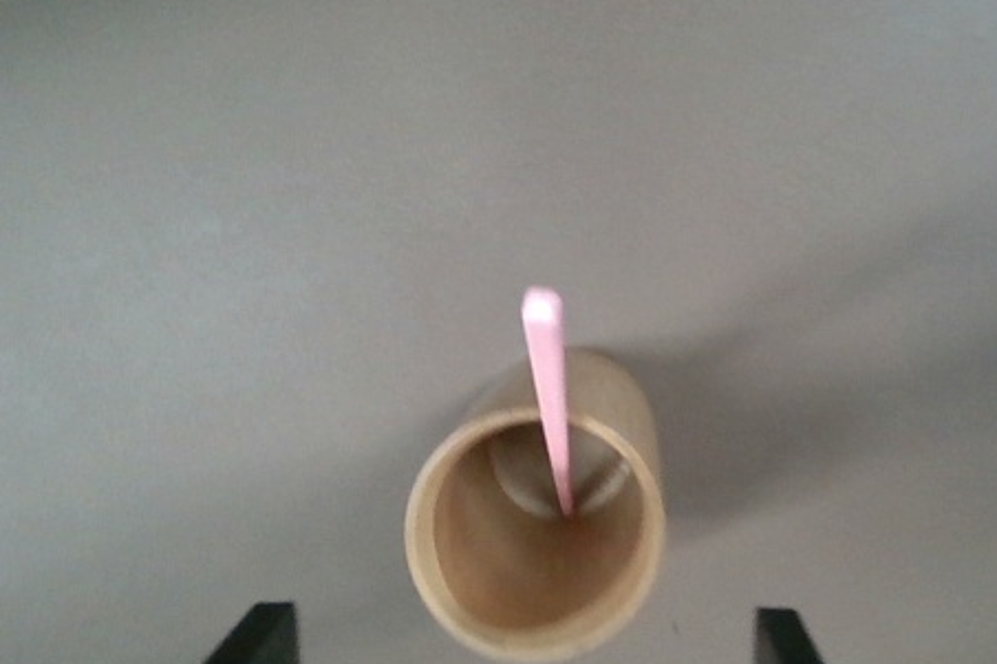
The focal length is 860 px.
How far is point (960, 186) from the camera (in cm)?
36.8
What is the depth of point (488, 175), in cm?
37.7
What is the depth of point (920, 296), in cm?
37.4
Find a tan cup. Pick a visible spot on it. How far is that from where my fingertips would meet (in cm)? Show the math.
Where the fingertips would meet: at (533, 634), depth ≈ 16.4 cm
Tan cup: at (532, 585), depth ≈ 31.0 cm
Ahead = object depth - fingertip depth = 31.0 - 16.4 = 14.6 cm
Right of the fingertips ≈ -1.0 cm
Down from the fingertips ≈ 3.6 cm
Total distance = √(ahead² + right² + down²) = √(14.6² + (-1.0)² + 3.6²) = 15.1 cm
